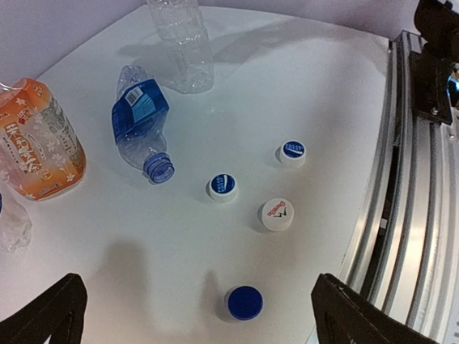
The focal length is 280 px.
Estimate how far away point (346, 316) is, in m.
0.068
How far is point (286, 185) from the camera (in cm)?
28.5
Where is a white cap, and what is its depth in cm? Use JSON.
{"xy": [278, 210], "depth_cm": 25.5}
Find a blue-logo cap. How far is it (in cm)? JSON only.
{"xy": [222, 184], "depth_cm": 28.4}
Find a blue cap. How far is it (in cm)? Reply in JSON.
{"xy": [245, 299], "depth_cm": 21.1}
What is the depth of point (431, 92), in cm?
31.7
